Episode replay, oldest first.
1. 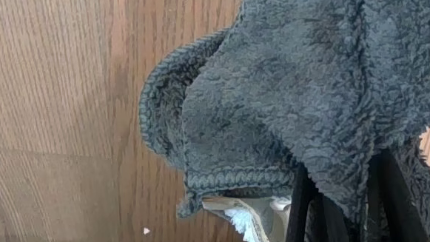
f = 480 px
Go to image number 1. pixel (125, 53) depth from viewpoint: 480 mm
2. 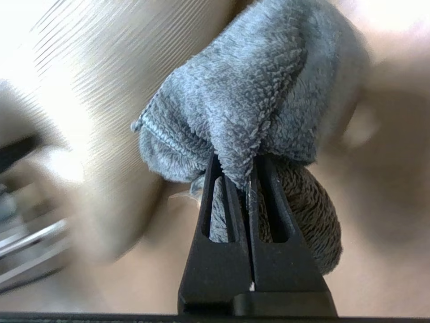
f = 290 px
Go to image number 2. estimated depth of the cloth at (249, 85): 93 mm
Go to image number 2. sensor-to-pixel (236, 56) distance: 100 mm
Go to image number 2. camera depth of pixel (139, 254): 597 mm
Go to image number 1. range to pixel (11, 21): 496 mm
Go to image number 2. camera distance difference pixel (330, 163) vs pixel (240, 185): 160 mm
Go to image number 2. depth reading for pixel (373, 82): 205 mm
